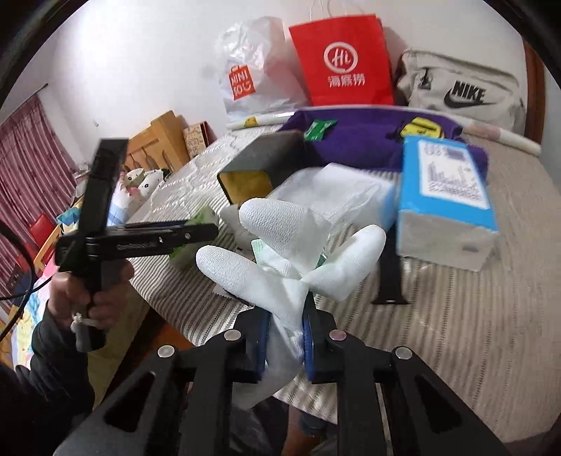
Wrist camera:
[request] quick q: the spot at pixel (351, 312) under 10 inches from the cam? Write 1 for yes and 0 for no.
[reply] 1
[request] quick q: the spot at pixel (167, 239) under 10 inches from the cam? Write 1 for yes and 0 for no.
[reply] 1
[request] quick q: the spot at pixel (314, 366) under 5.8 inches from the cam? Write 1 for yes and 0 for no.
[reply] 1
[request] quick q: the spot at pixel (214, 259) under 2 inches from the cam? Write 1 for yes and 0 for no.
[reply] 0
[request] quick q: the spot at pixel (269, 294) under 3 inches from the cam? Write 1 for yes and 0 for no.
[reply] 0
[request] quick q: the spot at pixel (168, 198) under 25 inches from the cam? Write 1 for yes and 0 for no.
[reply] 1
